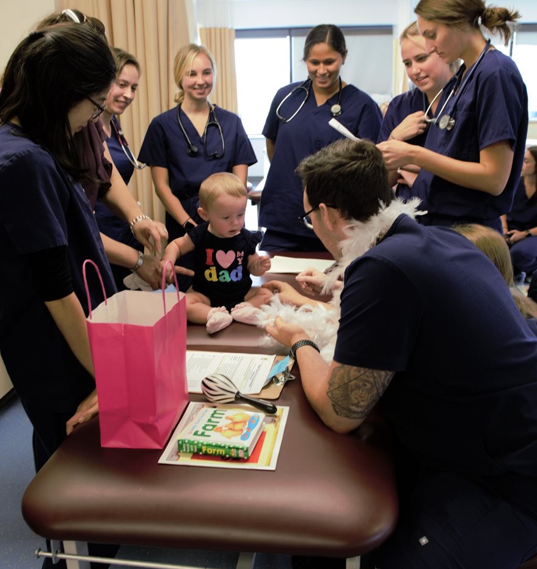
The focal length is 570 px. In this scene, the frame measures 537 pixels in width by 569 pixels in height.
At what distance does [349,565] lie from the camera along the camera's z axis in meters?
0.99

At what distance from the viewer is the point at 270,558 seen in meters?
1.89

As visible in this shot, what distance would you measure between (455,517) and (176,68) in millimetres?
2392

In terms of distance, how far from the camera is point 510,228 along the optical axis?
15.7ft

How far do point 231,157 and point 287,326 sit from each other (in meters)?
1.56

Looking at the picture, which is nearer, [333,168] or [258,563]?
[333,168]

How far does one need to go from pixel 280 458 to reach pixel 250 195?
3.50 metres

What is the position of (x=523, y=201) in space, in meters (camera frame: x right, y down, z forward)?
(2.10, -0.68, 4.69)

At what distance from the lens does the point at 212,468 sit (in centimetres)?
104

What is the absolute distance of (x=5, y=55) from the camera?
8.79 ft

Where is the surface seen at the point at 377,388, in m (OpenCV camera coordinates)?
(0.21, 0.20, 1.12)

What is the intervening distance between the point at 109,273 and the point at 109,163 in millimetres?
541

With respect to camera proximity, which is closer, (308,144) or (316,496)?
(316,496)

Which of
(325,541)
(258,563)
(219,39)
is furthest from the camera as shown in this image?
(219,39)

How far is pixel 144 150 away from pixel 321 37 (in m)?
0.98

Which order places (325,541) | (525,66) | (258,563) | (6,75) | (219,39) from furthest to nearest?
(525,66) → (219,39) → (258,563) → (6,75) → (325,541)

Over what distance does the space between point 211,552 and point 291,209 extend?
1.46 m

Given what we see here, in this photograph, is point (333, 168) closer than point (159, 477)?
No

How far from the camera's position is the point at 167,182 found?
2799mm

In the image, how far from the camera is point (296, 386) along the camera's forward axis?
1337 mm

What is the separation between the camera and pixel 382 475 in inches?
40.8

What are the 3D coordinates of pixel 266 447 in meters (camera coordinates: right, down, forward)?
(0.00, 0.31, 1.09)

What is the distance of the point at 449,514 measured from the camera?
3.58 feet
